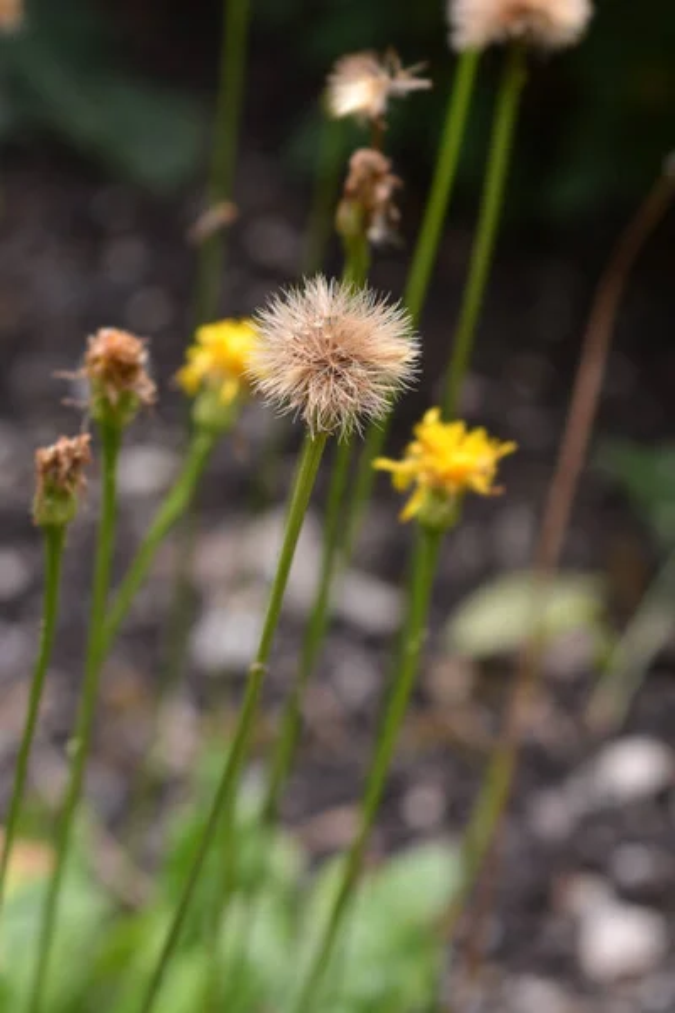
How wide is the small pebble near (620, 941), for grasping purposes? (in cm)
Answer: 2
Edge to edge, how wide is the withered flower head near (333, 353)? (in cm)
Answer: 2
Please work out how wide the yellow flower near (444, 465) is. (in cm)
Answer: 2
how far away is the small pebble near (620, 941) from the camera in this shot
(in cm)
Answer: 61
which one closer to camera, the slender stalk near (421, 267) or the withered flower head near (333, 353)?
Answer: withered flower head
